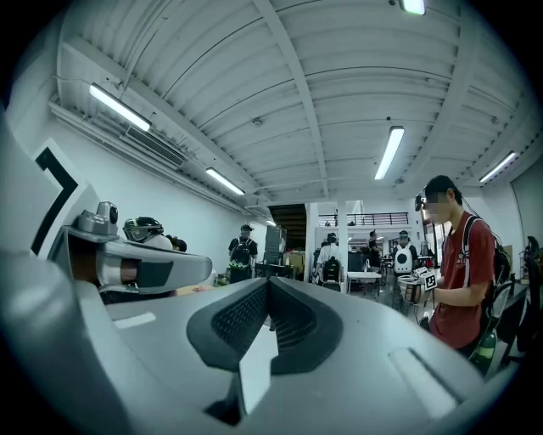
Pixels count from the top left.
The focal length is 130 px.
**Question:** The spot at x=225, y=249 vs the spot at x=164, y=215: is the first one farther from the camera?
a) No b) Yes
**Answer:** b

**Question:** If you stretched a string from the spot at x=183, y=150 straight to the spot at x=196, y=111, how long would it be?
a) 1.5 meters b) 0.9 meters
**Answer:** b

**Question:** In this image, which is closer: the spot at x=196, y=111 or the spot at x=299, y=236?
a) the spot at x=299, y=236 b) the spot at x=196, y=111
**Answer:** b

**Question:** how much behind the spot at x=362, y=115 is the spot at x=183, y=150
a) 0.4 meters b) 0.8 meters c) 0.2 meters d) 0.1 meters
**Answer:** b

**Question:** What distance is the spot at x=233, y=184 from the camera at?
a) 0.7 meters b) 1.3 meters c) 2.6 meters d) 0.3 meters
**Answer:** c

**Question:** Please compute the straight-line distance between the spot at x=225, y=249 and the spot at x=299, y=236.
a) 2.5 meters b) 1.8 meters
**Answer:** a

**Question:** Quick check: how far is the spot at x=233, y=184 from the spot at x=164, y=215?
a) 0.7 meters b) 2.7 meters c) 1.7 meters d) 1.1 meters
**Answer:** c

